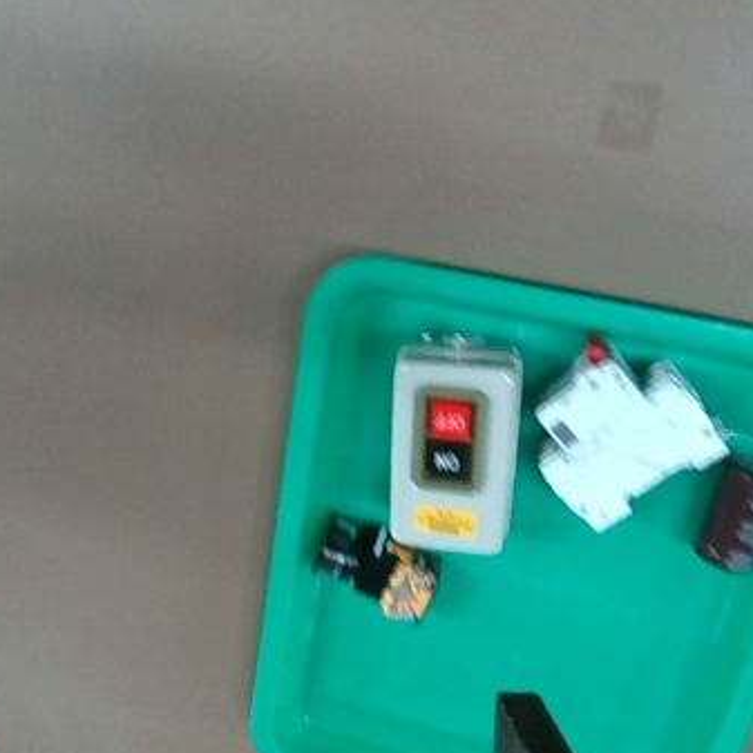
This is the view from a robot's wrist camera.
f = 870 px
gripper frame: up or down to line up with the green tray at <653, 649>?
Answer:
Down
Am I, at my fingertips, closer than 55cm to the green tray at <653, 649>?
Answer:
Yes
